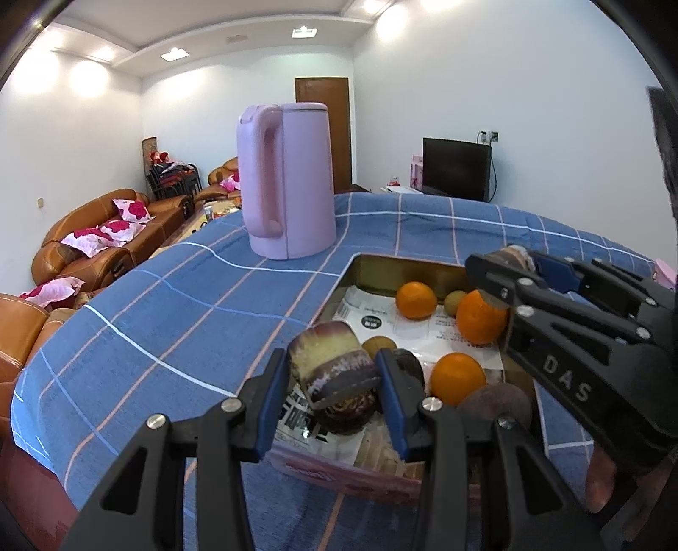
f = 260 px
In camera coordinates, the rectangular tray at 424,267 has a depth of 23.5 centimeters.
Looking through the camera, the tall pink kettle at 286,199 is about 31.1 centimeters away.
Going straight from the rectangular tray at 424,267 to the television at 458,170 covers 169.7 centimeters.
Between pixel 156,346 and the television at 458,170, the lens is nearest to pixel 156,346.
